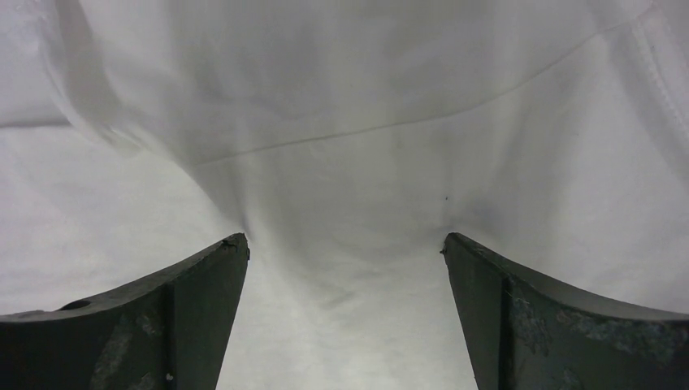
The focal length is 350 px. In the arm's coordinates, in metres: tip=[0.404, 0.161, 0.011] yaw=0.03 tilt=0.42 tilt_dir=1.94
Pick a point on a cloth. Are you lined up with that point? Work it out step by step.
Cloth: at (349, 188)
Where the gripper would land: (351, 221)
Error right in the image ≈ -0.001 m
Error up in the image ≈ 0.016 m
Image right, in the arm's axes = (cos(yaw), sin(yaw)) = (cos(0.03), sin(0.03)) = (1.000, 0.030)
Image up, in the arm's axes = (-sin(yaw), cos(yaw)) = (-0.030, 1.000)
Move = error right · image right + error up · image up = -0.001 · (1.000, 0.030) + 0.016 · (-0.030, 1.000) = (-0.001, 0.016) m
New position = tip + move = (0.404, 0.161) + (-0.001, 0.016) = (0.403, 0.177) m
Distance to move = √((-0.001)² + 0.016²) = 0.016 m
Lined up (within 0.02 m)? 0.016 < 0.02, so yes
